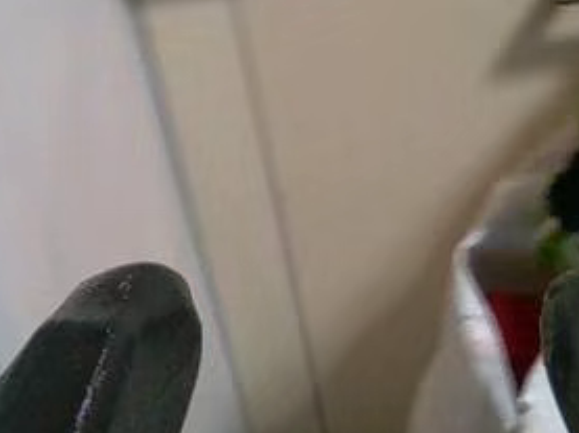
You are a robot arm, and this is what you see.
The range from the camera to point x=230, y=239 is 580 mm.
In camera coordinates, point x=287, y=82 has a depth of 520 mm.
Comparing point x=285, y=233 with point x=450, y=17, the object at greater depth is point x=285, y=233.
